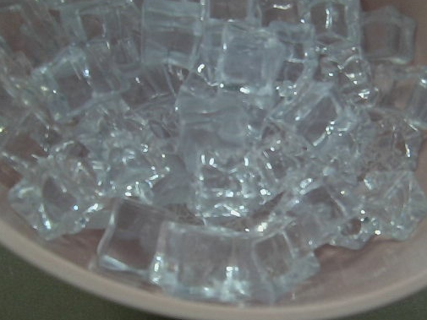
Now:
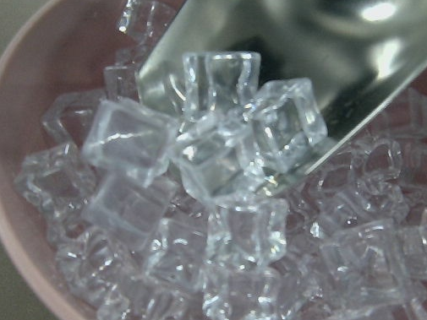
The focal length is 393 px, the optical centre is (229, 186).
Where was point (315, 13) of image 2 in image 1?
out of view
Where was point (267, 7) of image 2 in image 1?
out of view
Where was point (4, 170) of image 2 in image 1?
out of view
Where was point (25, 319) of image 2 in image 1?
out of view
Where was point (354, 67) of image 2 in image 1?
out of view
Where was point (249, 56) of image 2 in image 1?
out of view
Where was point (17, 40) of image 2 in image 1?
out of view
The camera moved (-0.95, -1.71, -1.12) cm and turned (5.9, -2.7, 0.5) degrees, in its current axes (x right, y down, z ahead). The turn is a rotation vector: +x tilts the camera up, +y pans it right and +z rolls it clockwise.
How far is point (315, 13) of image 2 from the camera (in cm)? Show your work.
Same point in image 1: out of view, so can't triangulate
Estimated depth ≈ 12.3 cm
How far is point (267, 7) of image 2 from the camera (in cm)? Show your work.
Same point in image 1: out of view, so can't triangulate
Estimated depth ≈ 12.3 cm
